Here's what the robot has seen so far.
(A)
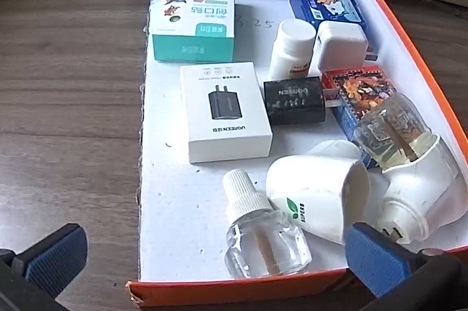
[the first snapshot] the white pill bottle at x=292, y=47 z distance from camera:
297 mm
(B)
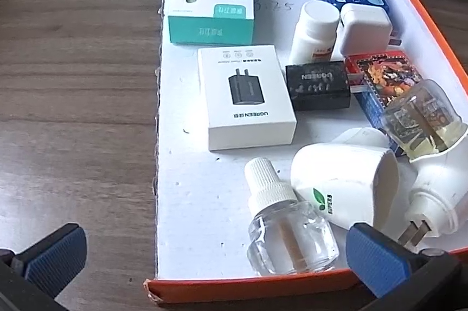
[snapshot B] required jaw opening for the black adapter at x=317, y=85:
45 mm
